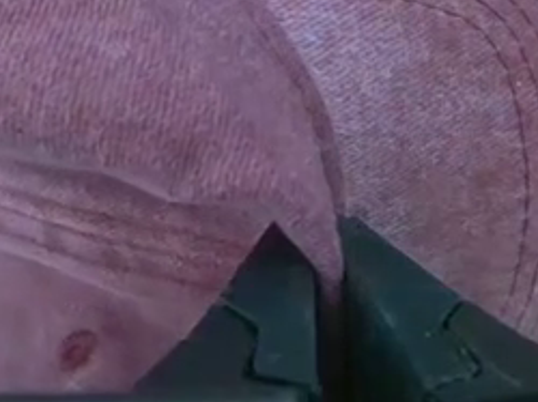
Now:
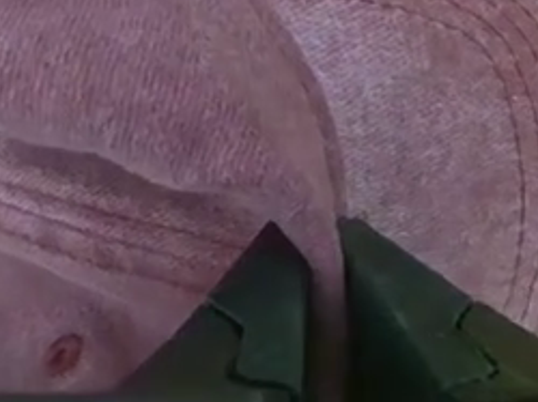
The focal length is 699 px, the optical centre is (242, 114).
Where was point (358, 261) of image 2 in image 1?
on the gripper
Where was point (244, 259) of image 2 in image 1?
on the gripper
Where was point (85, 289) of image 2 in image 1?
moved
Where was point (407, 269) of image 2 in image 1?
on the gripper
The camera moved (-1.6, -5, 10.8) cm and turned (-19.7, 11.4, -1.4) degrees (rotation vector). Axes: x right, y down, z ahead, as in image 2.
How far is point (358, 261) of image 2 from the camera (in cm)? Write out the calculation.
In image 1: it moves with the camera, so can't triangulate
Estimated depth ≈ 8.6 cm
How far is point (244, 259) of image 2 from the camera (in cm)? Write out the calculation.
In image 1: it moves with the camera, so can't triangulate
Estimated depth ≈ 8.7 cm
